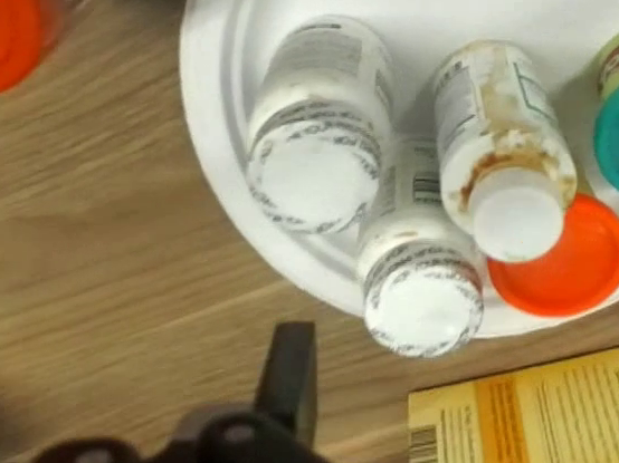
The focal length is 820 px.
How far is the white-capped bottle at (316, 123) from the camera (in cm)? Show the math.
Actual size ≈ 4.2 cm
Endpoints: (255, 106), (387, 143)
Size in the image = √((387 - 255)² + (143 - 106)²) = 137 px
Depth = focal length · actual size / size in the image = 820 · 4.2 / 137 = 25.1 cm
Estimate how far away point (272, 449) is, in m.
0.111
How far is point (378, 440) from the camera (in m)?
0.429
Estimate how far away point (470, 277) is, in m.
0.268
